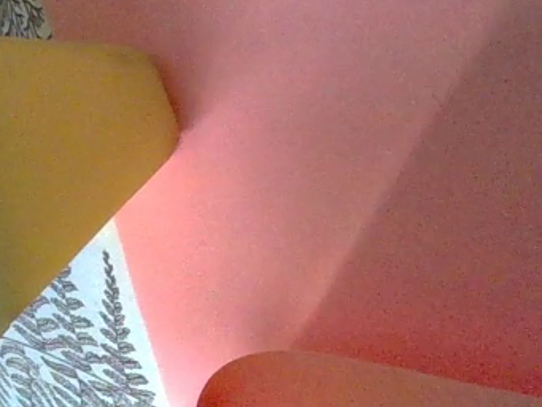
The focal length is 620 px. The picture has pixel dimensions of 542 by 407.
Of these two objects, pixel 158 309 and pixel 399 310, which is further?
pixel 158 309

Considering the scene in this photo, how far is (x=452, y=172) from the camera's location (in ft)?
0.218

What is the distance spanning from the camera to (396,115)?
0.068 metres

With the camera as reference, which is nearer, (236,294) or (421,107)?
(421,107)

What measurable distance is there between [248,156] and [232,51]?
14 mm

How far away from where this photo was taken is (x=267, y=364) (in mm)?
85

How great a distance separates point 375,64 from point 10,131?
40mm

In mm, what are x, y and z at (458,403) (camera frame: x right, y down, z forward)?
(20, 22, 71)

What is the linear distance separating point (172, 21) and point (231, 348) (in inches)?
2.01

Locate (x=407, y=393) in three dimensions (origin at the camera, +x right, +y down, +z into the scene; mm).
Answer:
(16, 22, 74)

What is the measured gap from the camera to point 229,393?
8.9 cm

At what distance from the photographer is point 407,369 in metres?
0.074

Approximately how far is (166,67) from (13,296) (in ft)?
0.132

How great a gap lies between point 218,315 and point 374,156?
41 mm

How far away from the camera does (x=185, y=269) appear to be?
3.95 inches

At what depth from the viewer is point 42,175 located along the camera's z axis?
0.066m

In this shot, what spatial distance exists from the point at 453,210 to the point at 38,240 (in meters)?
0.044

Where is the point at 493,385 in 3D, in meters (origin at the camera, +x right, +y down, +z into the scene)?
(0.024, 0.020, 0.072)

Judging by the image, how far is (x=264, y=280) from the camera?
0.293 feet

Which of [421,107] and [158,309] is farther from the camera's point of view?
[158,309]

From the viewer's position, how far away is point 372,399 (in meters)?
0.076
